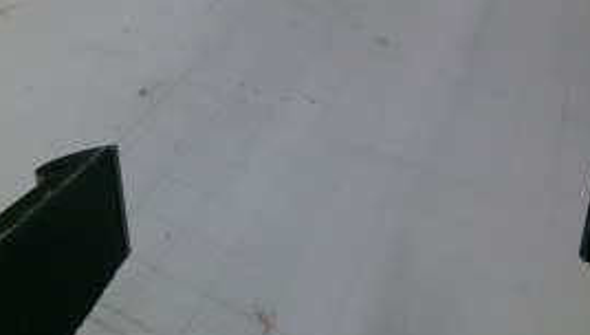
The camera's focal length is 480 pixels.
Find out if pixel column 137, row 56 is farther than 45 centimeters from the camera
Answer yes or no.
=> no
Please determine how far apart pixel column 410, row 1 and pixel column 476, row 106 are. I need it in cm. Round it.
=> 11 centimeters
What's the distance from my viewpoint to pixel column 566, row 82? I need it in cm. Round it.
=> 28 centimeters
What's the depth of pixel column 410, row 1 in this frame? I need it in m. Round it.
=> 0.33 meters
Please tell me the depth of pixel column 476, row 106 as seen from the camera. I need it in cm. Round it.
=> 26 centimeters
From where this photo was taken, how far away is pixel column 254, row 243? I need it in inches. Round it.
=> 8 inches
